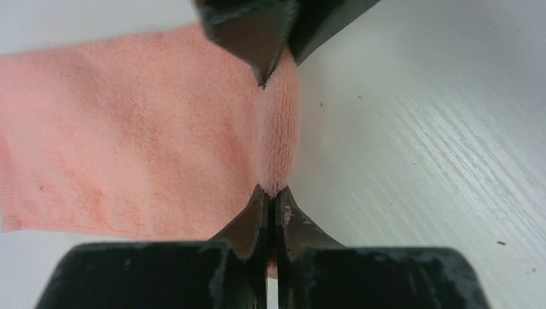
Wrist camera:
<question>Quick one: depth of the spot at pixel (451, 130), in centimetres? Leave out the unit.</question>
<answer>13.6</answer>
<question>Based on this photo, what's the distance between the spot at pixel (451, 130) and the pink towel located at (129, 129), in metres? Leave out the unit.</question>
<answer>0.188</answer>
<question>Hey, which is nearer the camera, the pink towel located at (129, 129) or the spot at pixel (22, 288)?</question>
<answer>pink towel located at (129, 129)</answer>
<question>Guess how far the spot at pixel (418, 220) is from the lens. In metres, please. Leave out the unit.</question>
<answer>0.144</answer>
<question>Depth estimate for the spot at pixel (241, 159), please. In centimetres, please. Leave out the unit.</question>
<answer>16.6</answer>
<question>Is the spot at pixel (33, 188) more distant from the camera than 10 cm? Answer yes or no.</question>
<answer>Yes</answer>
